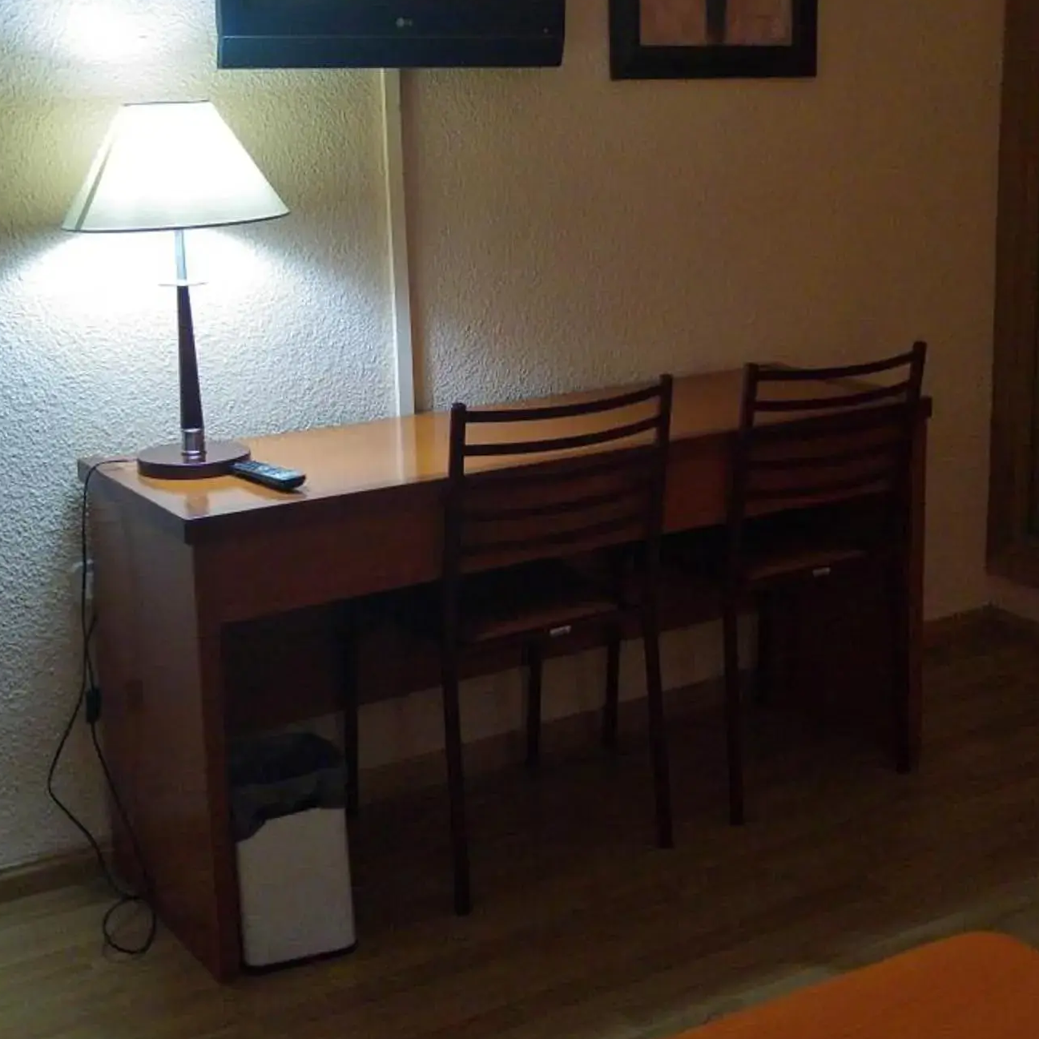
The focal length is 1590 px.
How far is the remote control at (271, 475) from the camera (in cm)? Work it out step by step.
Edge pixels: (229, 464), (304, 486)
Real size parallel to the image plane ~ 13.1 cm
Apparent size = sqrt((304 - 229)**2 + (486 - 464)**2) = 78 px
Distance = focal length * real size / apparent size = 1590 * 13.1 / 78 = 267.0 cm
